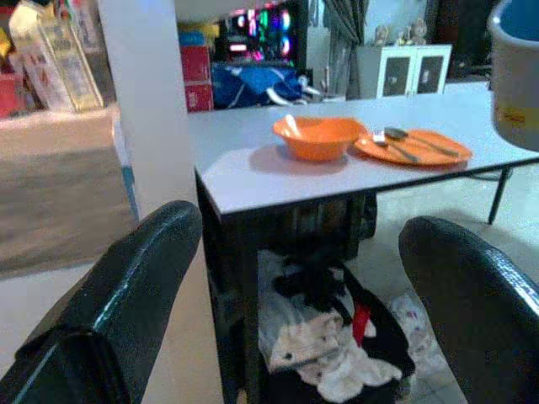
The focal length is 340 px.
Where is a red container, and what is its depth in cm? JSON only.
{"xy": [195, 56], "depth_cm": 101.5}
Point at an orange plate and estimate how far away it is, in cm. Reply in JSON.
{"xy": [429, 157], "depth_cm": 62.6}
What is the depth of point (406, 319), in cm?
111.4
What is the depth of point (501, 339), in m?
0.064
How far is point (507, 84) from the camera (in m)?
0.214
